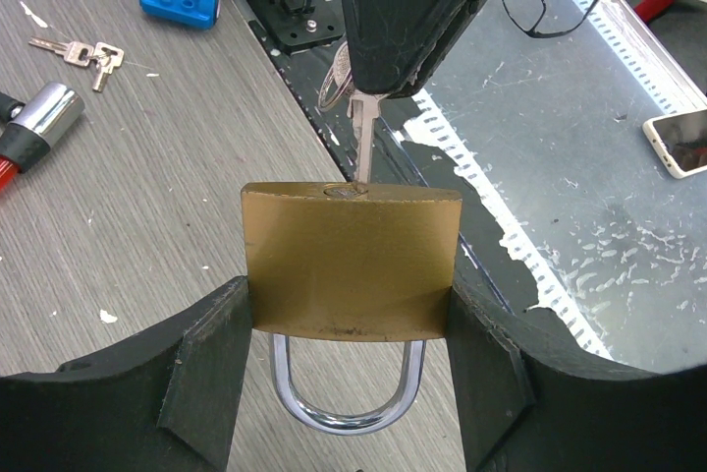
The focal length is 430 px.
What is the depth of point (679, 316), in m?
0.41
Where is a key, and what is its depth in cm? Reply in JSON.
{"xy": [75, 51], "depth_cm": 30.3}
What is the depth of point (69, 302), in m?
0.25
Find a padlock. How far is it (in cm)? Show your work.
Location: (350, 243)
Endpoints: (246, 262), (454, 262)
Size in pixels = 454 - 246 = 208 px
Real size ~ 6.5 cm
Depth = focal length * real size / size in pixels = 430 * 6.5 / 208 = 13.4 cm
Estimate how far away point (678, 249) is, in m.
0.45
